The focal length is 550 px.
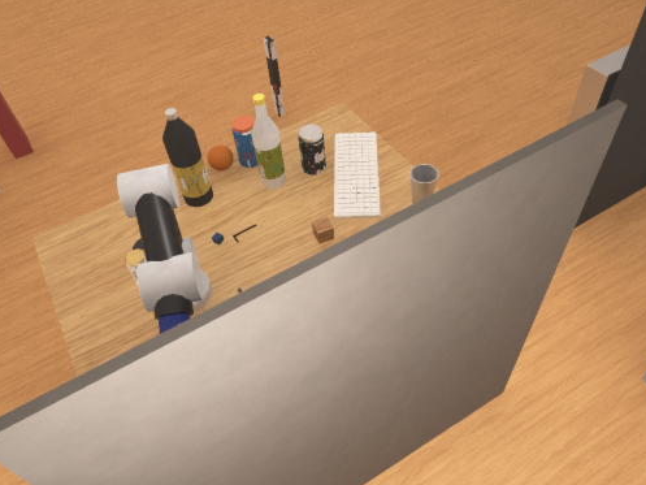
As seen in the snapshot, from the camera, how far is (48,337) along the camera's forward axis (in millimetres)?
2081

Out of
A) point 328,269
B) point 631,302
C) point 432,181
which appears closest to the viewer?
point 328,269

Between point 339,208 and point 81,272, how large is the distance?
2.395 feet

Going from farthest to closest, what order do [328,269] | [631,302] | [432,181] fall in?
1. [631,302]
2. [432,181]
3. [328,269]

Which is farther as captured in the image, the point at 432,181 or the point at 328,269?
the point at 432,181

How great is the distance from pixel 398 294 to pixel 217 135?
2042mm

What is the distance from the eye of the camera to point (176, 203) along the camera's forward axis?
119.8 centimetres

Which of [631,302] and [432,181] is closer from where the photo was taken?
[432,181]

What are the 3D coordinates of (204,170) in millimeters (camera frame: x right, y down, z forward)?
(-336, -203, 1548)

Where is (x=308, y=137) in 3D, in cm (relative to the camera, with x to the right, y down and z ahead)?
(-4.1, -29.9, 155.9)

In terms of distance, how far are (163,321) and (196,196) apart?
0.591 metres

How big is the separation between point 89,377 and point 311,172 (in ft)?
3.500

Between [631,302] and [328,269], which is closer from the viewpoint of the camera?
[328,269]

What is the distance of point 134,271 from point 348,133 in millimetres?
807

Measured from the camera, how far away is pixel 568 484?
164.9cm

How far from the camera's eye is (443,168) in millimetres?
2529

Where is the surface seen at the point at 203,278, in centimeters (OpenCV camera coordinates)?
(-30.5, 9.3, 139.6)

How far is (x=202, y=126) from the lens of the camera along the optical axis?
2845 millimetres

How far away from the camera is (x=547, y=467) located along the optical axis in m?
1.682

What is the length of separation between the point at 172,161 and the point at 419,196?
0.681m

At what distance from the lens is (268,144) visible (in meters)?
1.508

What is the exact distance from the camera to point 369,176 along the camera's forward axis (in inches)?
63.98

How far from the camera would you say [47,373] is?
1.982 metres
